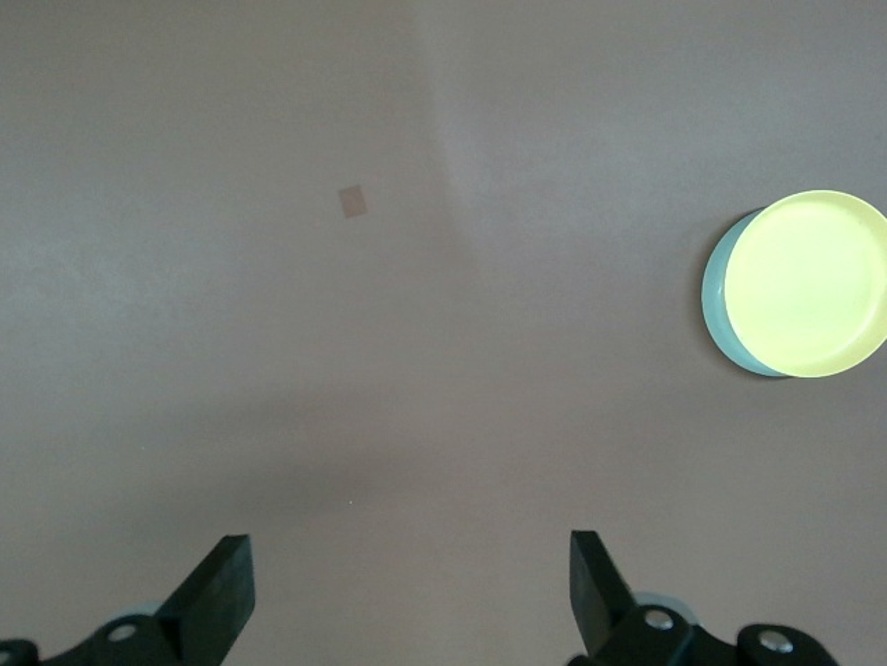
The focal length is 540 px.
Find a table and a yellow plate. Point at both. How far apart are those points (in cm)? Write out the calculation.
Table: pixel (413, 590), depth ≈ 59.1 cm
Yellow plate: pixel (811, 283), depth ≈ 54.9 cm
Difference in the image plane ≈ 53.1 cm
Depth difference = 59.1 - 54.9 = 4.2 cm
Total distance = sqrt(difference in the image plane^2 + depth difference^2) = sqrt(53.1^2 + 4.2^2) = 53.3 cm
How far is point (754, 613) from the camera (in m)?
0.60
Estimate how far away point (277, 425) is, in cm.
56.8
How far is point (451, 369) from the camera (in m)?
0.56
